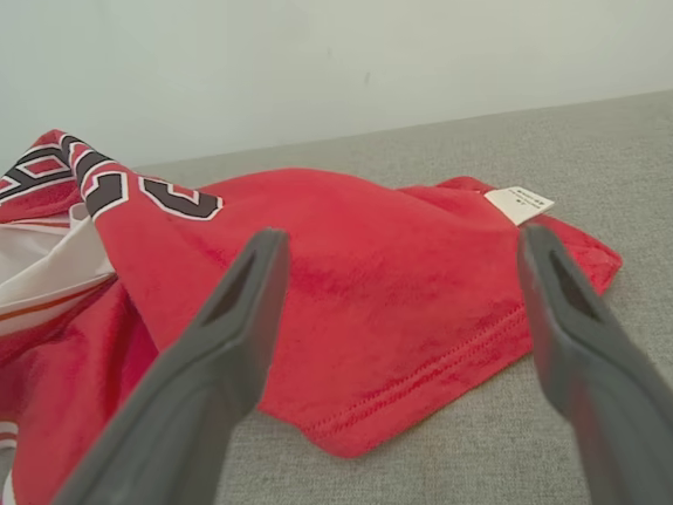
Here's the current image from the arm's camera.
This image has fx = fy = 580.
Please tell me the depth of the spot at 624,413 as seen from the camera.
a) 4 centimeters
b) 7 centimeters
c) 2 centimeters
b

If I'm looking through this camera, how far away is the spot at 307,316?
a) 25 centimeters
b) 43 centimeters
a

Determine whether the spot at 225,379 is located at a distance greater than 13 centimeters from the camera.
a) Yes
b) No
b

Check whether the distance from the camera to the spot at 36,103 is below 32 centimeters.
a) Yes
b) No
b

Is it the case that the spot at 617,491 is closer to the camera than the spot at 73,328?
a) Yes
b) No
a

